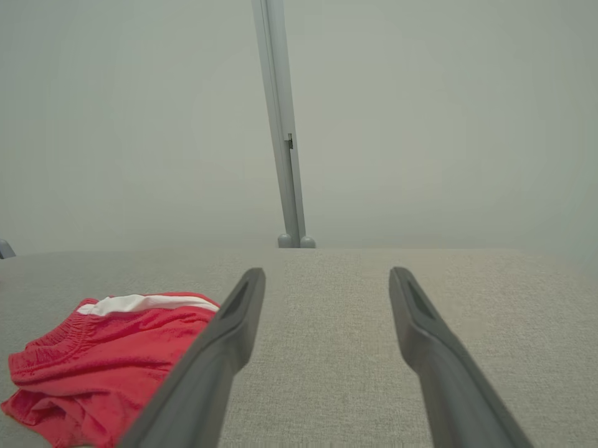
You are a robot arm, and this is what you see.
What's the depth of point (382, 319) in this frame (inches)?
12.6
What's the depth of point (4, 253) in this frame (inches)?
42.3
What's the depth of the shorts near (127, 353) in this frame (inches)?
10.0
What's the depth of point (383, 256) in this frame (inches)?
17.9
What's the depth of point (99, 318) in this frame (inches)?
11.7
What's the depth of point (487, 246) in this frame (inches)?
28.4
